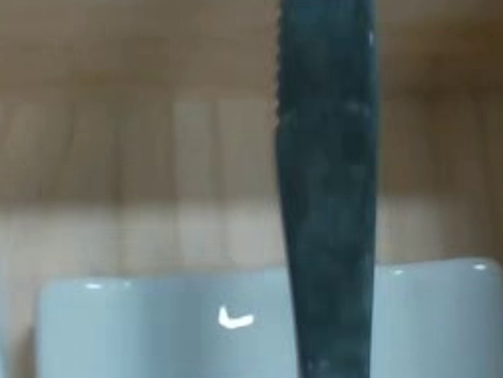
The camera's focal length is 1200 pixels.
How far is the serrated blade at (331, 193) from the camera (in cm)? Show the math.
True size ≈ 1.4 cm
Edges: (281, 193), (376, 193)
Size in pixels = 376 - 281 = 95 px
Distance from the camera = focal length · true size / size in pixels = 1200 · 1.4 / 95 = 17.7 cm
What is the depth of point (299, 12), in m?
0.175
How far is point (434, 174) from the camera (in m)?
0.293
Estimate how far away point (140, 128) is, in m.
0.299
